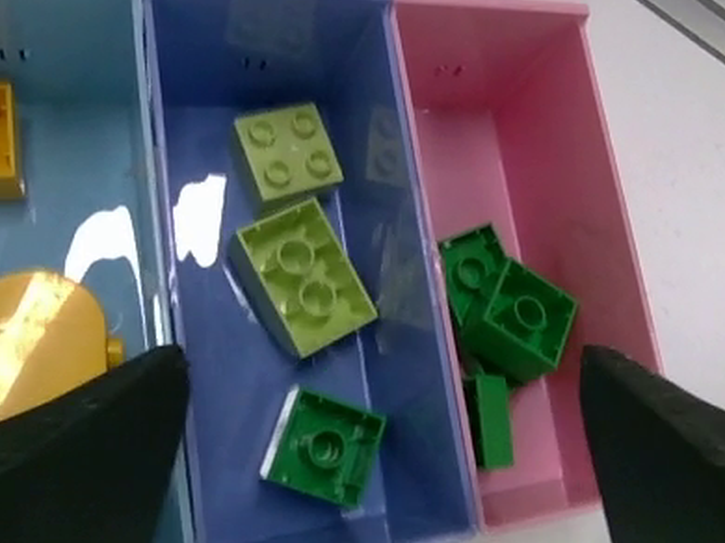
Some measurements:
[request] Relative to the gripper, is the darker-blue plastic bin at (x=235, y=47) on the right or the left in this photo?
(A) right (B) left
[reply] B
[request] Assess: does a 40 millimetres forward motion of the gripper leave the fingertips short of the lime-green studded plastic brick at (x=296, y=272)?
(A) Yes (B) No
[reply] A
[request] In the image, should the lime-green studded plastic brick at (x=296, y=272) move up or down to reach the darker-blue plastic bin at (x=235, y=47)?
(A) down (B) up
[reply] B
[request] To back the gripper away from the lime-green studded plastic brick at (x=296, y=272) along the image's horizontal axis, should it move left or right?
(A) left (B) right
[reply] B
